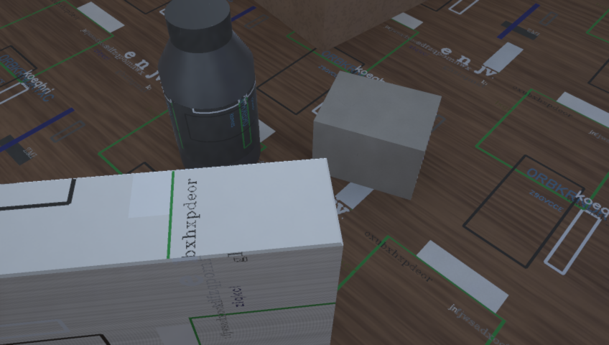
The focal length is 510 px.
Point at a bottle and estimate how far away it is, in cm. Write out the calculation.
Pixel: (209, 86)
Opposite edges: (161, 86), (255, 78)
Size in the image = sqrt((255 - 161)**2 + (86 - 78)**2) = 94 px
Physical size ~ 4.6 cm
Distance from the camera = focal length * physical size / size in the image = 510 * 4.6 / 94 = 25.0 cm
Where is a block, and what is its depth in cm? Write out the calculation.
Pixel: (374, 133)
Opposite edges: (317, 115), (426, 148)
Size in the image = sqrt((426 - 317)**2 + (148 - 115)**2) = 114 px
Physical size ~ 6.0 cm
Distance from the camera = focal length * physical size / size in the image = 510 * 6.0 / 114 = 26.8 cm
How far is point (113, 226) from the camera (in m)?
0.166
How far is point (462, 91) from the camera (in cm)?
34.9
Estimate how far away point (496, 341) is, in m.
0.239
